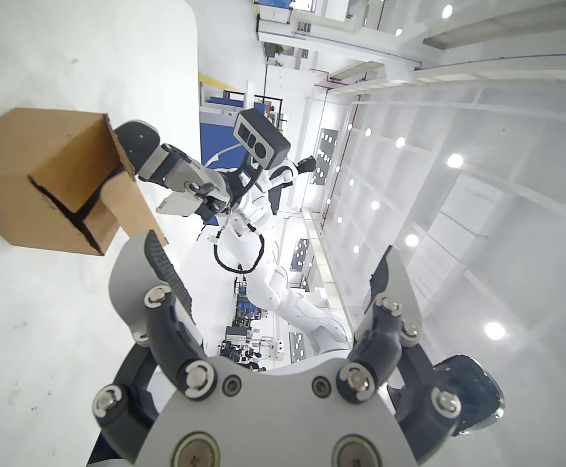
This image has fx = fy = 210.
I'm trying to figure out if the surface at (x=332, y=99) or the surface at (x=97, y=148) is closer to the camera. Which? the surface at (x=97, y=148)
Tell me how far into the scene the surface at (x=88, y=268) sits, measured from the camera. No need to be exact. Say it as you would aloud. twenty-six centimetres
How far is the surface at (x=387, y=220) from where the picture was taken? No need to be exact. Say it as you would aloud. eight hundred nineteen centimetres
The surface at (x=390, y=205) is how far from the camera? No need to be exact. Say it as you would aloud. eight hundred seven centimetres
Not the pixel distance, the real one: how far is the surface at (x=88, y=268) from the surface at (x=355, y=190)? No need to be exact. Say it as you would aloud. nine hundred fifty-six centimetres
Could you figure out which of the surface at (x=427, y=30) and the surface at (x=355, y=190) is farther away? the surface at (x=355, y=190)
